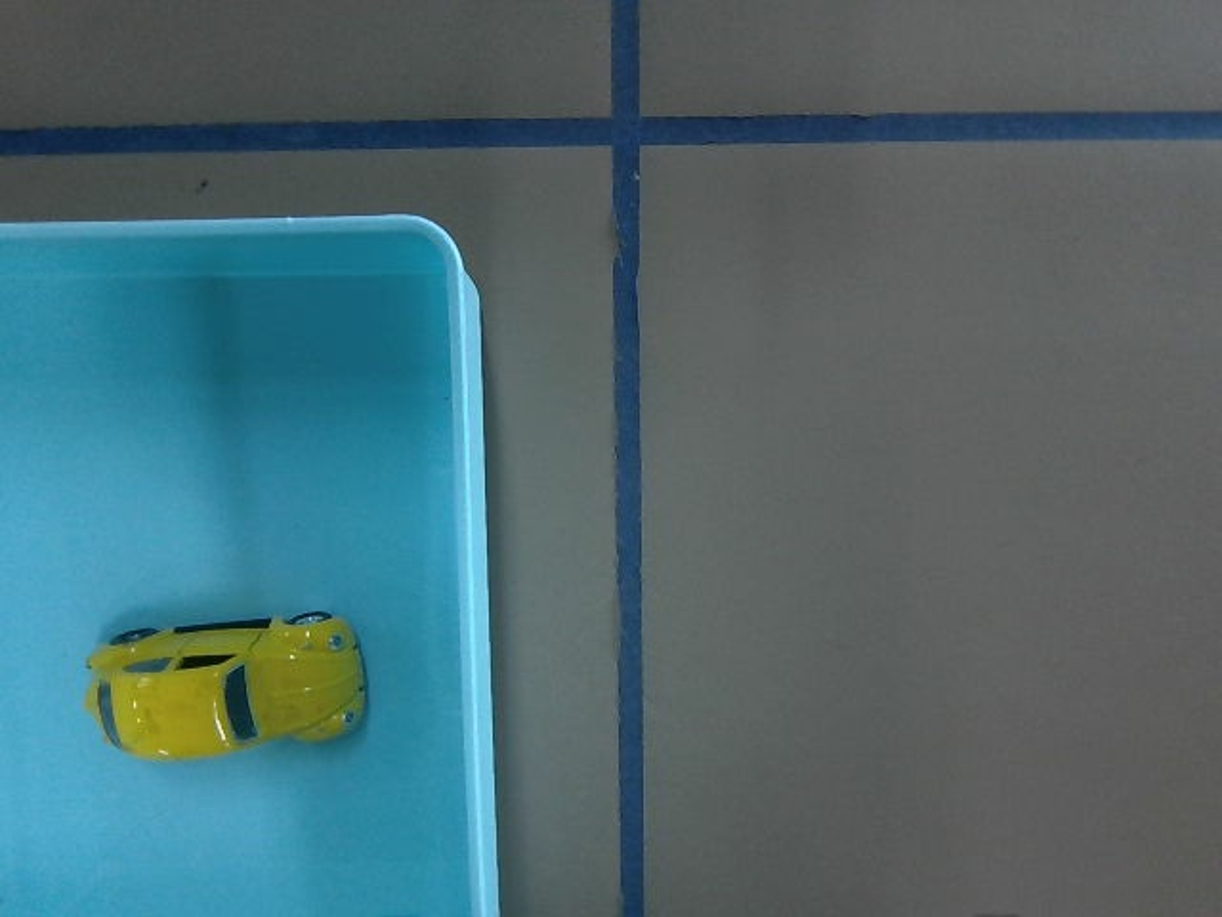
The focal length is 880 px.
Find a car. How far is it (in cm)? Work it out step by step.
Pixel: (226, 686)
Opposite edges: (86, 701), (363, 674)
Span in the image = √((363 − 86)² + (701 − 674)²) = 278 px
Physical span ≈ 10.2 cm
Distance = focal length × physical span ÷ span in the image = 880 × 10.2 ÷ 278 = 32.3 cm
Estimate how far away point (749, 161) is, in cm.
33.5
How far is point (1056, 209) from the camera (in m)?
0.339
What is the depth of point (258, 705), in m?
0.328
